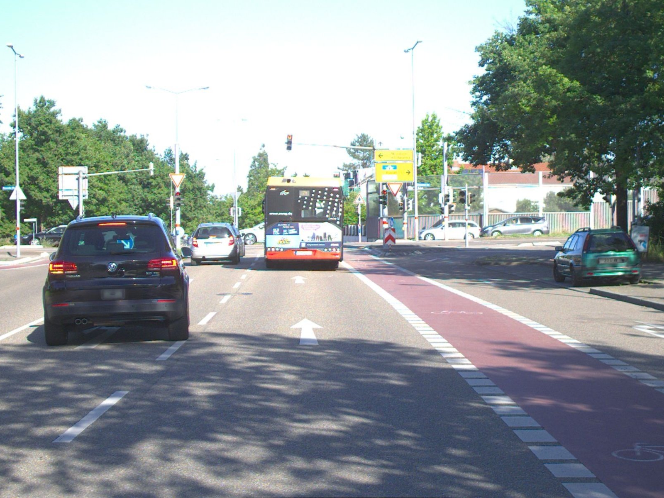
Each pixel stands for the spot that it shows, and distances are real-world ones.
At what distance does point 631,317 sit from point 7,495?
17497mm

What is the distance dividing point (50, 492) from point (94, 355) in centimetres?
884

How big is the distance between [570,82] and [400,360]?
24.3 metres

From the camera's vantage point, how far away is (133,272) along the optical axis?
17438mm

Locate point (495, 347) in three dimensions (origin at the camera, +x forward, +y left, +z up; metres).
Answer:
(17.77, -2.05, -1.23)

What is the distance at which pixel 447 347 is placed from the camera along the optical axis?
17797mm

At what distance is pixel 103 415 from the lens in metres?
11.5

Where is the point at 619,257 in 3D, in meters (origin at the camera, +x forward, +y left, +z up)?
(34.84, -7.07, -0.20)

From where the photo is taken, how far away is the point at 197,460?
9.34 m

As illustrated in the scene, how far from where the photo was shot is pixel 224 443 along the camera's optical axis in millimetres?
9986

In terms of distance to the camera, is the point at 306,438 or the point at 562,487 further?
the point at 306,438

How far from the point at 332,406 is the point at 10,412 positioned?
270 centimetres

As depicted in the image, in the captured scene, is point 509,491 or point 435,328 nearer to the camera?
point 509,491

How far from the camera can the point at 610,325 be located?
72.2 feet

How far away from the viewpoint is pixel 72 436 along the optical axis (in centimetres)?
1032

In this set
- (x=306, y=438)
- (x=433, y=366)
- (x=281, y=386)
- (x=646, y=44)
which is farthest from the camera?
(x=646, y=44)

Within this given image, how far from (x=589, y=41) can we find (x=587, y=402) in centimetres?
2875

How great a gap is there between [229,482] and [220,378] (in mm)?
5724

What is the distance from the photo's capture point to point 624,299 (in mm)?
30052

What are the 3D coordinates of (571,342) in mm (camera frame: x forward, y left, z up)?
(18507, -3121, -1219)

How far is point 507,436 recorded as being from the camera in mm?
10475

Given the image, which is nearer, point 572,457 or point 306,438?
point 572,457

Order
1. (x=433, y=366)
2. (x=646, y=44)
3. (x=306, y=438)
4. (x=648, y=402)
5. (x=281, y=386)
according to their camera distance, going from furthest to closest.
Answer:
(x=646, y=44) → (x=433, y=366) → (x=281, y=386) → (x=648, y=402) → (x=306, y=438)
